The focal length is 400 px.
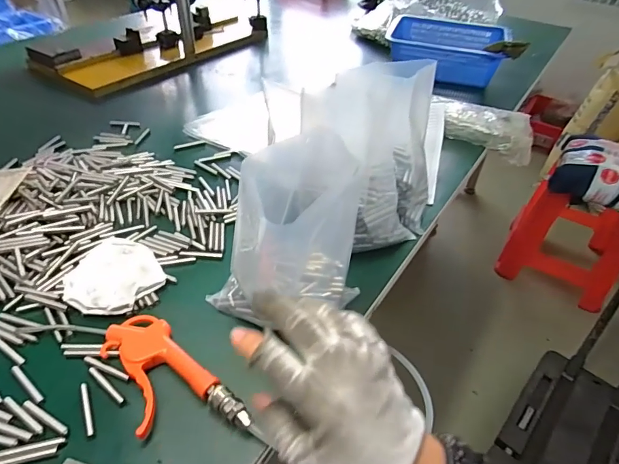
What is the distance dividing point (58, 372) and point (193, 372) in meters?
0.14

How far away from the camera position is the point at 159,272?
51.6cm

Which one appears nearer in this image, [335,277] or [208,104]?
[335,277]

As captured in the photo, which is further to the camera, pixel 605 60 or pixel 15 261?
pixel 605 60

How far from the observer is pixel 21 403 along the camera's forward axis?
401mm

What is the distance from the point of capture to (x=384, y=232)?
1.787 ft

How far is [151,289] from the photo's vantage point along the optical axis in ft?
1.66

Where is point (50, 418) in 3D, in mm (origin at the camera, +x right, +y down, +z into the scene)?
(-244, 177, 391)

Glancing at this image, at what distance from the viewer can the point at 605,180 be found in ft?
3.96

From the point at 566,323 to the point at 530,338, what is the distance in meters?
0.15

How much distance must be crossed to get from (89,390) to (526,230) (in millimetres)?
1488

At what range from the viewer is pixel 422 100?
58.8 cm

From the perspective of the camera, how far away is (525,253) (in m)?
1.47

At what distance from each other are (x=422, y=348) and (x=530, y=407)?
685mm

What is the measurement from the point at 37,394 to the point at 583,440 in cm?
120.5

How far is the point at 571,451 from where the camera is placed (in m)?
0.97

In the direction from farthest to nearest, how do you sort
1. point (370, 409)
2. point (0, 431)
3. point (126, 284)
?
1. point (126, 284)
2. point (0, 431)
3. point (370, 409)

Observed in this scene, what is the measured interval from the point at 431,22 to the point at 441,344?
4.007 ft

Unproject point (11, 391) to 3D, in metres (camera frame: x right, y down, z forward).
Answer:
(-0.290, 0.158, 0.409)

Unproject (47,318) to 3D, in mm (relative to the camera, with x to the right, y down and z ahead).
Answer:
(-294, 100, 472)

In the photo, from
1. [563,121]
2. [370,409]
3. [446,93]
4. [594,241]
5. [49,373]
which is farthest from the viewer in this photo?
[563,121]

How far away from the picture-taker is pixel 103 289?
1.571 feet

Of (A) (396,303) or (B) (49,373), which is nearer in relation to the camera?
(B) (49,373)
